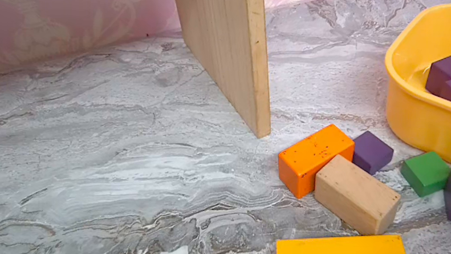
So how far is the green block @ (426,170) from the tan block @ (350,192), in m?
Around 0.08 m

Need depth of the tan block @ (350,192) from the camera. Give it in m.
Around 0.29 m

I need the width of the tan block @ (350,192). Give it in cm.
Around 4 cm

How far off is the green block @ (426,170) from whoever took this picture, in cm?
Around 32 cm

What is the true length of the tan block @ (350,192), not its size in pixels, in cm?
Around 6 cm

